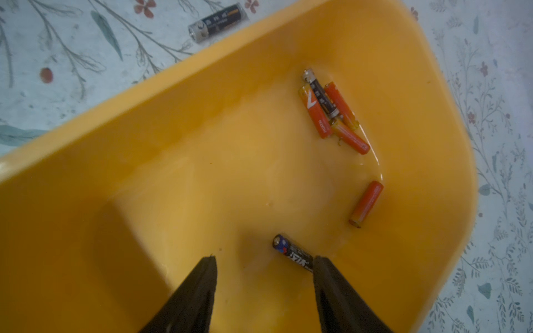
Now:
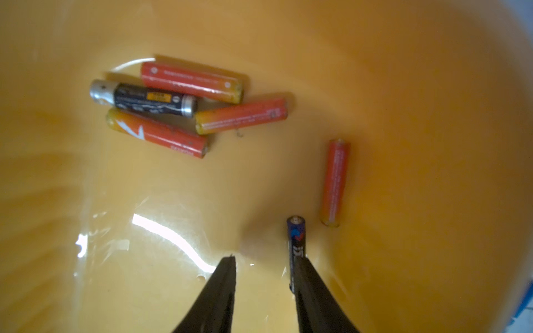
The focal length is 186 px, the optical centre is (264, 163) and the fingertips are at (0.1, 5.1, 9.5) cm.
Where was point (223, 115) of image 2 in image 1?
[346, 128]
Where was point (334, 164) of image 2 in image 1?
[373, 192]
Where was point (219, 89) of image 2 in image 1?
[351, 117]
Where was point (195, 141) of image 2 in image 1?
[327, 128]
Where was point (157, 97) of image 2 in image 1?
[328, 97]
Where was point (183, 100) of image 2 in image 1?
[336, 108]
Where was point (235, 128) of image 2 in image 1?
[341, 139]
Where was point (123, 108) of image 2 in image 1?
[312, 88]
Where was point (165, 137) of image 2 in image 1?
[320, 114]
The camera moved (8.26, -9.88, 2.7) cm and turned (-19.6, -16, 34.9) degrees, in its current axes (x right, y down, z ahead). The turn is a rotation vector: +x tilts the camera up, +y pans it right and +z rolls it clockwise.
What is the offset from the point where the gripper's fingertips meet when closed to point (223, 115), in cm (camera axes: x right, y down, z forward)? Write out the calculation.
Match in image 1: (346, 128)
Lens distortion: small
Without the rotation = (346, 128) rotated by (19.6, 16, -34.9) degrees = (366, -37)
Parallax in y = -37 - 115 = -152 px
Pixels from centre = -37 - 163 = -200 px
Depth = (focal length × move down - pixels from centre × move ahead) / parallax = (186 × (-9.88) - (-200) × 2.7) / (-152) = (-1837.68 - (-540)) / (-152) = -1297.68 / (-152) = 8.5 cm
Right of the camera = (x - centre x) × depth / focal length = (223 - 264) × 8.5 / 186 = -1.9 cm
Down from the camera = (y - centre y) × depth / focal length = (115 - 163) × 8.5 / 186 = -2.2 cm
From the fingertips = (right, down, depth) - fingertips = (-1.9, -2.2, 8.5) - (0.1, 5.1, 9.5) = (-2.0, -7.3, -1.0) cm
Would the fingertips close on that exact spot? no
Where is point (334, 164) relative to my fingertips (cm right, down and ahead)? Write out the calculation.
Match in image 1: (373, 192)
Lens distortion: small
Without the rotation = (373, 192) rotated by (19.6, 16, -34.9) degrees = (443, 19)
Parallax in y = 19 - 164 = -145 px
Pixels from centre = 19 - 163 = -144 px
Depth = (focal length × move down - pixels from centre × move ahead) / parallax = (186 × (-9.88) - (-144) × 2.7) / (-145) = (-1837.68 - (-388.8)) / (-145) = -1448.88 / (-145) = 10.0 cm
Right of the camera = (x - centre x) × depth / focal length = (334 - 264) × 10.0 / 186 = 3.8 cm
Down from the camera = (y - centre y) × depth / focal length = (164 - 163) × 10.0 / 186 = 0.1 cm
From the fingertips = (right, down, depth) - fingertips = (3.8, 0.1, 10.0) - (0.1, 5.1, 9.5) = (3.7, -5.0, 0.5) cm
Would the fingertips close on that exact spot? no
